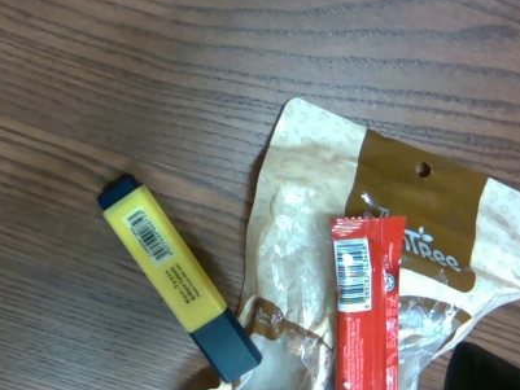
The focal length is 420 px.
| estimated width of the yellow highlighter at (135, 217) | 1.0 inches |
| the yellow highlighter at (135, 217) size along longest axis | 4.6 inches |
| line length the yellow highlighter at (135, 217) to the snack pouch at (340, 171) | 4.0 inches |
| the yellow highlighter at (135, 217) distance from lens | 8.0 inches |
